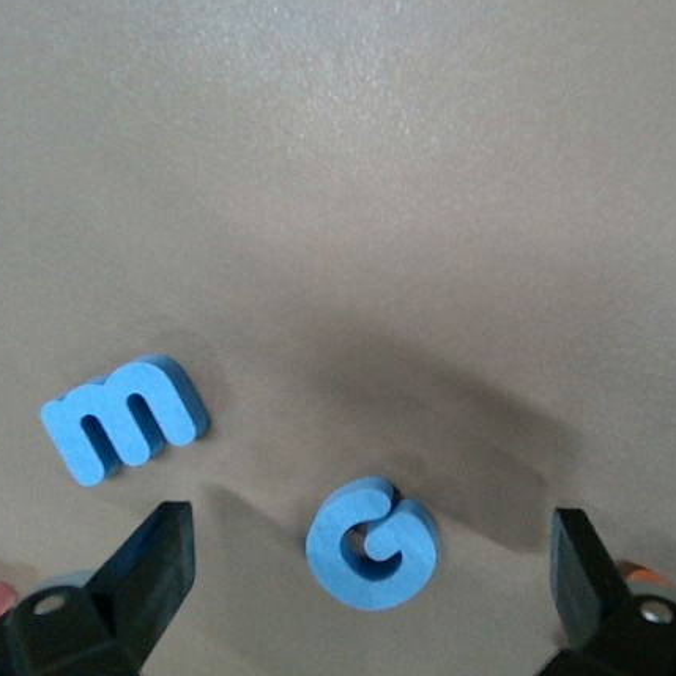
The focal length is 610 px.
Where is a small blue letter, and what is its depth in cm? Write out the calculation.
Pixel: (377, 580)
Edges: (320, 510), (424, 584)
Apparent size = sqrt((424 - 320)**2 + (584 - 510)**2) = 128 px
True size ~ 3.2 cm
Depth = focal length * true size / apparent size = 610 * 3.2 / 128 = 15.2 cm
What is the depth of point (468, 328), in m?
0.148
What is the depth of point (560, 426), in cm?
15.0
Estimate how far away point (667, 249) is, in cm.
14.1
